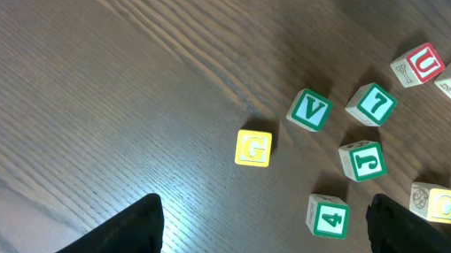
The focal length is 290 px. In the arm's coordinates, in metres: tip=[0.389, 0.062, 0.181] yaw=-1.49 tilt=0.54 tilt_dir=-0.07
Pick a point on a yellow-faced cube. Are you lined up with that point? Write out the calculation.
Yellow-faced cube: at (254, 140)
Spot straight below the gripper: (245, 161)
Error right in the image ≈ 0.008 m
Error up in the image ≈ 0.018 m
Image right, in the arm's axes = (cos(yaw), sin(yaw)) = (cos(-1.49), sin(-1.49)) = (0.081, -0.997)
Image up, in the arm's axes = (-sin(yaw), cos(yaw)) = (0.997, 0.081)
Move = error right · image right + error up · image up = 0.008 · (0.081, -0.997) + 0.018 · (0.997, 0.081) = (0.019, -0.007) m
Goal = tip + move = (0.389, 0.062) + (0.019, -0.007) = (0.408, 0.055) m
Distance to move = √(0.019² + (-0.007)²) = 0.02025 m
Lined up (within 0.02 m)? 0.02025 ≥ 0.02, so no
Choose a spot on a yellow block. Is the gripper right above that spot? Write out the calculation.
Yellow block: at (445, 197)
Spot straight below the gripper: (245, 161)
Error right in the image ≈ 0.183 m
Error up in the image ≈ -0.032 m
Image right, in the arm's axes = (cos(yaw), sin(yaw)) = (cos(-1.49), sin(-1.49)) = (0.081, -0.997)
Image up, in the arm's axes = (-sin(yaw), cos(yaw)) = (0.997, 0.081)
Move = error right · image right + error up · image up = 0.183 · (0.081, -0.997) + (-0.032) · (0.997, 0.081) = (-0.017, -0.185) m
Goal = tip + move = (0.389, 0.062) + (-0.017, -0.185) = (0.372, -0.123) m
Distance to move = √((-0.017)² + (-0.185)²) = 0.186 m
Lined up (within 0.02 m)? 0.186 ≥ 0.02, so no
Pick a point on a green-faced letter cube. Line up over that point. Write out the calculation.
Green-faced letter cube: at (372, 103)
Spot straight below the gripper: (245, 161)
Error right in the image ≈ 0.115 m
Error up in the image ≈ 0.053 m
Image right, in the arm's axes = (cos(yaw), sin(yaw)) = (cos(-1.49), sin(-1.49)) = (0.081, -0.997)
Image up, in the arm's axes = (-sin(yaw), cos(yaw)) = (0.997, 0.081)
Move = error right · image right + error up · image up = 0.115 · (0.081, -0.997) + 0.053 · (0.997, 0.081) = (0.062, -0.110) m
Goal = tip + move = (0.389, 0.062) + (0.062, -0.110) = (0.451, -0.048) m
Distance to move = √(0.062² + (-0.110)²) = 0.126 m
Already lined up (within 0.02 m)? 0.126 ≥ 0.02, so no
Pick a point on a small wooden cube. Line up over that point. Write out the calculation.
Small wooden cube: at (329, 210)
Spot straight below the gripper: (245, 161)
Error right in the image ≈ 0.075 m
Error up in the image ≈ -0.043 m
Image right, in the arm's axes = (cos(yaw), sin(yaw)) = (cos(-1.49), sin(-1.49)) = (0.081, -0.997)
Image up, in the arm's axes = (-sin(yaw), cos(yaw)) = (0.997, 0.081)
Move = error right · image right + error up · image up = 0.075 · (0.081, -0.997) + (-0.043) · (0.997, 0.081) = (-0.037, -0.078) m
Goal = tip + move = (0.389, 0.062) + (-0.037, -0.078) = (0.352, -0.016) m
Distance to move = √((-0.037)² + (-0.078)²) = 0.086 m
Already lined up (within 0.02 m)? 0.086 ≥ 0.02, so no
